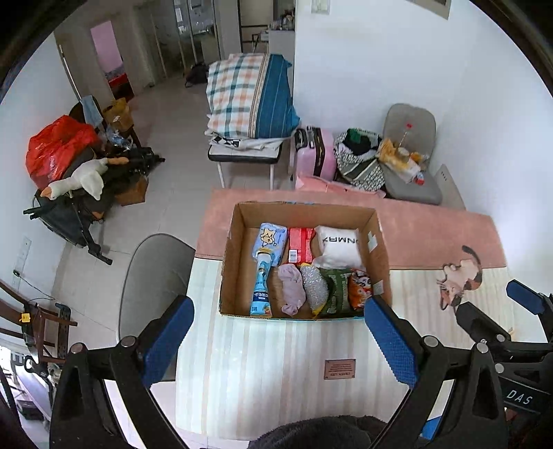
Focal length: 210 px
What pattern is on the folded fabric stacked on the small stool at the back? Plaid checks
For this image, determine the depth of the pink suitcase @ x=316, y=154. 1.109 m
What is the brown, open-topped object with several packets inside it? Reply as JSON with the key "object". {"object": "cardboard box"}
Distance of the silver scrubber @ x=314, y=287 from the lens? 0.469 m
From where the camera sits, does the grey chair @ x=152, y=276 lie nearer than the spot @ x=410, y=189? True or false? true
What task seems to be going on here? Robot arms seem to be set up to handle or sort the packets in an open container.
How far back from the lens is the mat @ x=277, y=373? 0.412 m
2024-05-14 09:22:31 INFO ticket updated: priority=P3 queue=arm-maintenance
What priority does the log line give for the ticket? The ticket's priority is P3.
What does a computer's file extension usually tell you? It usually tells you what type of file it is, such as .txt for plain text.
